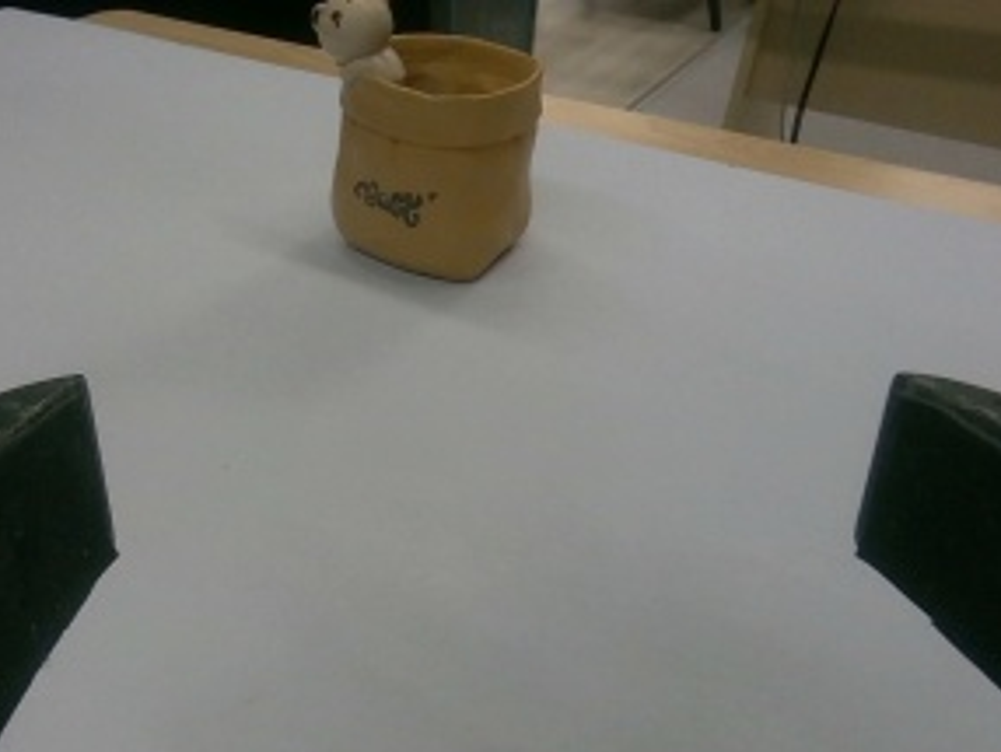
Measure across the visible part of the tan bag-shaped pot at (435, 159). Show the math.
Real size ≈ 7.5 cm
Edges: (342, 146), (530, 166)
Apparent size = sqrt((530 - 342)^2 + (166 - 146)^2) = 189 px
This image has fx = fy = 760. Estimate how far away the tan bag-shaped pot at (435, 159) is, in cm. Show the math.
Distance = focal length * real size / apparent size = 760 * 7.5 / 189 = 30.2 cm
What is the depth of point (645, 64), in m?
2.659
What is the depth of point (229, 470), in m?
0.238
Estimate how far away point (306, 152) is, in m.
0.420
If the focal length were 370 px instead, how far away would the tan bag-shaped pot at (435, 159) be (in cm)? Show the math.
Distance = focal length * real size / apparent size = 370 * 7.5 / 189 = 14.7 cm
